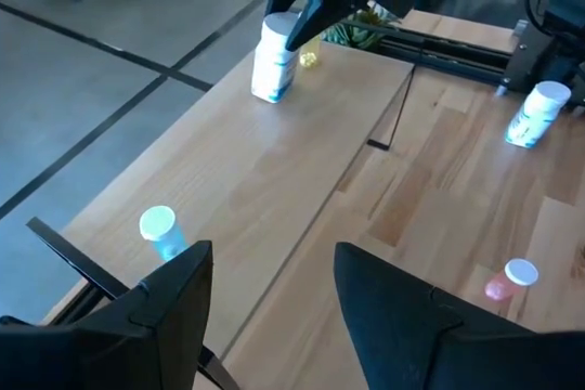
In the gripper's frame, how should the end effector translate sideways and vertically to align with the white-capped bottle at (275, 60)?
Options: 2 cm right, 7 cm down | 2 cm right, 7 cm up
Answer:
2 cm right, 7 cm up
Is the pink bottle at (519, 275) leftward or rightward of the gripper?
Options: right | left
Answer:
right
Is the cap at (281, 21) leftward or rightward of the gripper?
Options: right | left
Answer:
right
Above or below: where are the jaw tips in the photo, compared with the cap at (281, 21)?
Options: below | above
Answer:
below
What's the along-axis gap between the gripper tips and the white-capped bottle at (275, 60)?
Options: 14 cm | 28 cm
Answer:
28 cm
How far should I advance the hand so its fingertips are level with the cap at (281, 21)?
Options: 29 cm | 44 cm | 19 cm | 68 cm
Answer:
29 cm
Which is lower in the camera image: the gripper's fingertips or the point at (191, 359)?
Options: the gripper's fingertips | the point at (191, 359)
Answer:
the point at (191, 359)
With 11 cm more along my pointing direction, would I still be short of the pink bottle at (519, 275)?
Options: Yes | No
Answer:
Yes
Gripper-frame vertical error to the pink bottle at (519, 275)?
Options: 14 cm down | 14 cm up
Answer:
14 cm down
